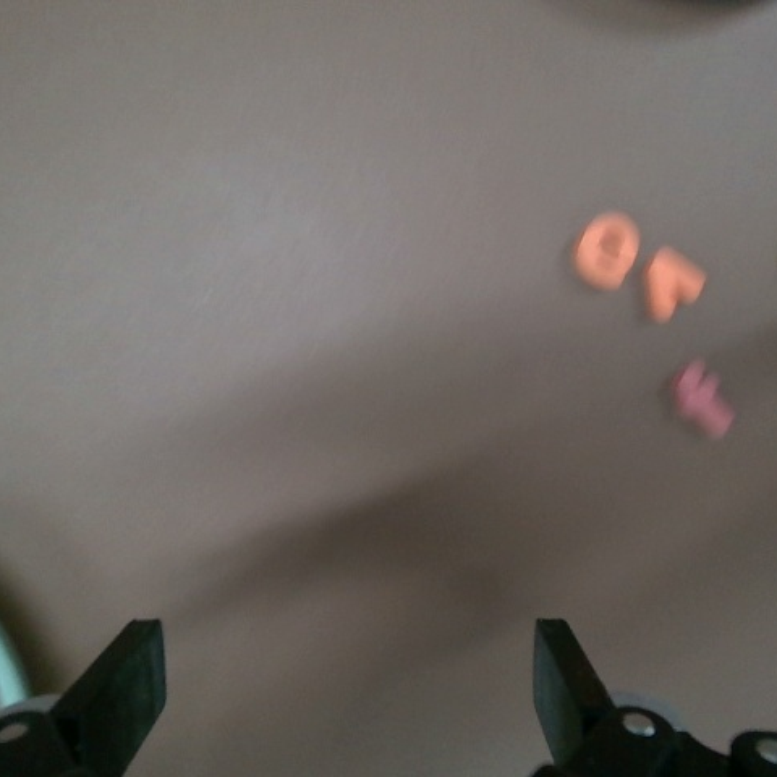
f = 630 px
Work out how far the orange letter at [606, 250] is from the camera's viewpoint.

26.1 centimetres

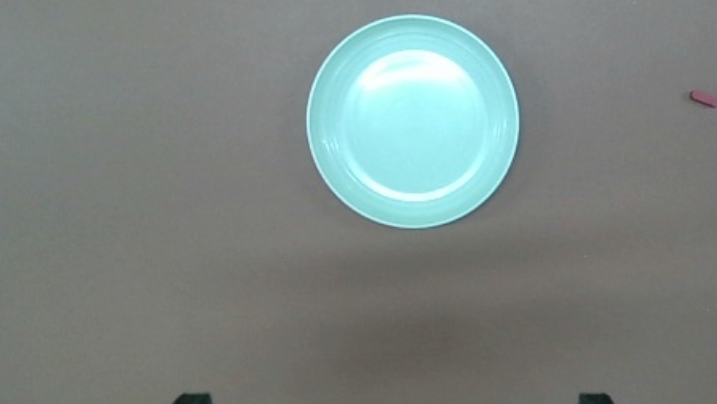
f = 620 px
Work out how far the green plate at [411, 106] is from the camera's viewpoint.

59.2 centimetres

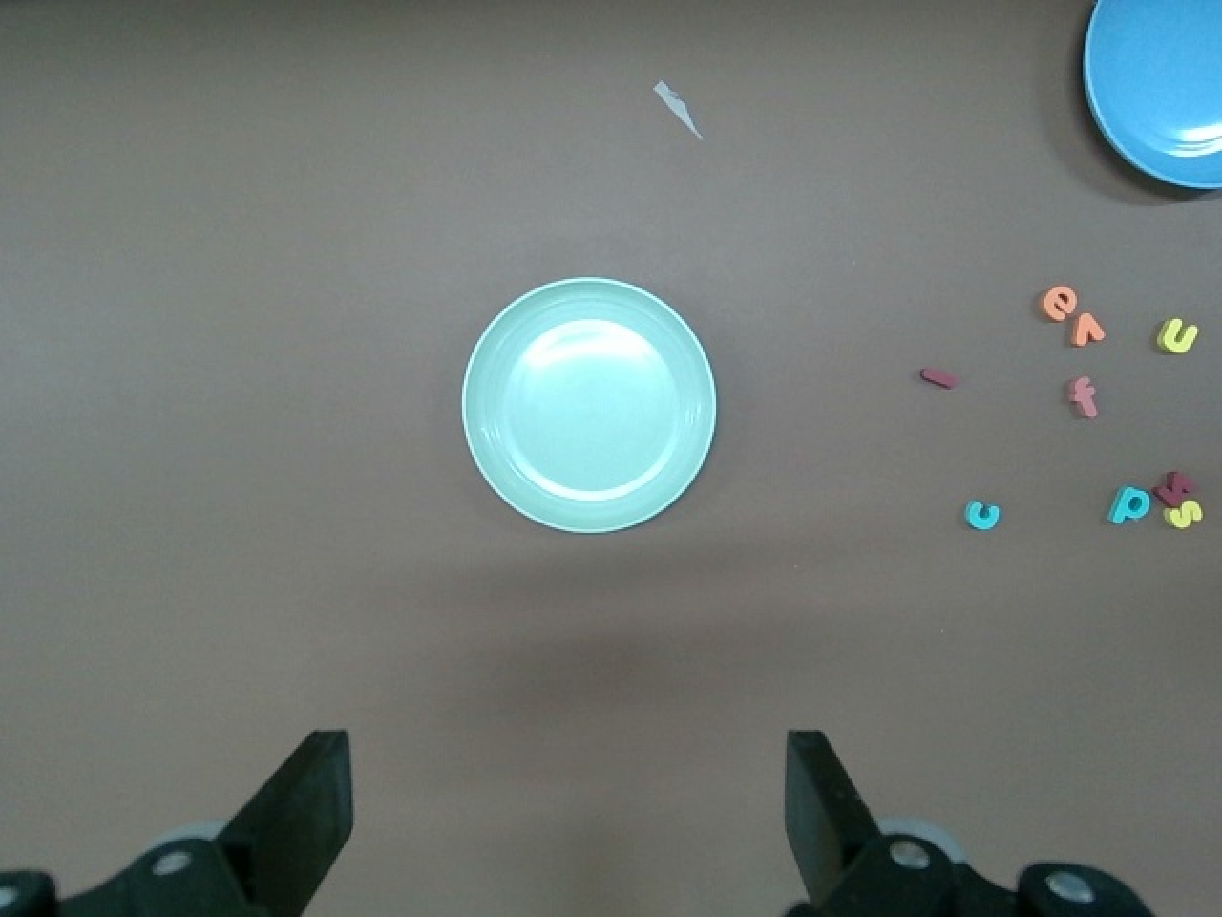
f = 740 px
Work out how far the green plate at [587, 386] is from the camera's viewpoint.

59.2 centimetres

